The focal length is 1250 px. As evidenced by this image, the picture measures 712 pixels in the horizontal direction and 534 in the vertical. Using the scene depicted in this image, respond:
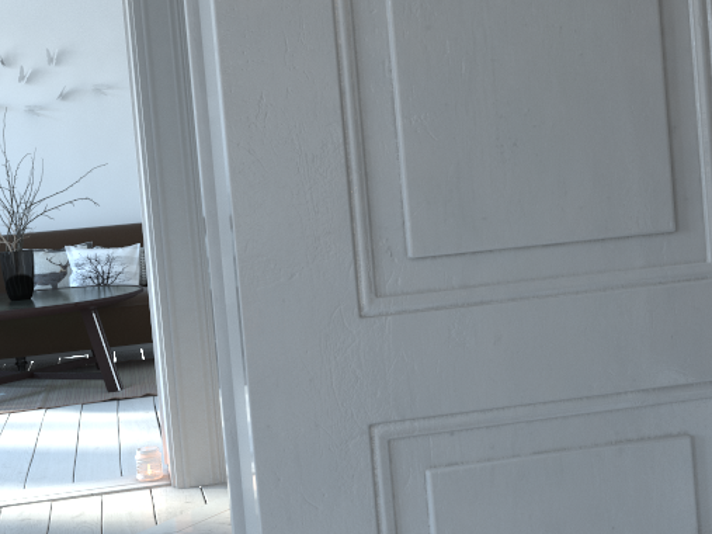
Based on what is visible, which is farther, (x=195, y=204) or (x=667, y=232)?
(x=195, y=204)

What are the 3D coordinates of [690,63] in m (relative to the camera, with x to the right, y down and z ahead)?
(0.37, -0.22, 1.37)

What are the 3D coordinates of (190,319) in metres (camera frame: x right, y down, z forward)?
(-0.57, 0.18, 4.32)

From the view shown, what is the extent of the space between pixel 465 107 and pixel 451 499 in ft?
1.36

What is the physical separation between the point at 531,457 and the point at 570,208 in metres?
0.27

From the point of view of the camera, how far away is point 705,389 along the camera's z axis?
4.54ft

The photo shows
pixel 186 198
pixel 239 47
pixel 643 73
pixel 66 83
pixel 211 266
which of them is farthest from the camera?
pixel 66 83

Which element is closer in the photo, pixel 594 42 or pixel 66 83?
pixel 594 42

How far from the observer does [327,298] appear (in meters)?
1.29

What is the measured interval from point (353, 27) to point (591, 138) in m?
0.29

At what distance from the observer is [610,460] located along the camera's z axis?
1.36 meters

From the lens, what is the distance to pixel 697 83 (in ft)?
4.48

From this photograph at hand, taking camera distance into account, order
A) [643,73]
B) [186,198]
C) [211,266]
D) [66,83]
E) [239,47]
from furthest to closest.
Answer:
1. [66,83]
2. [186,198]
3. [211,266]
4. [643,73]
5. [239,47]

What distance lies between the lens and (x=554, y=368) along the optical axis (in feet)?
4.41

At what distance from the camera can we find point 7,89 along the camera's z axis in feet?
26.3

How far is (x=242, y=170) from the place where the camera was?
1.27 meters

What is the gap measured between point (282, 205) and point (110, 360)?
18.0 feet

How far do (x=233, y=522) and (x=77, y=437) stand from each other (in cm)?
398

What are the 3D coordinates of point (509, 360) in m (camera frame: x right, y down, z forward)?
(0.16, 0.10, 1.33)

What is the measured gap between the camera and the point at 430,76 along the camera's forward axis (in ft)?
4.26

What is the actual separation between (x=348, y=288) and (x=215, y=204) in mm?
384

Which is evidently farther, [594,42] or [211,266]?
[211,266]

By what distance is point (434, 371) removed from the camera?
1.32 m
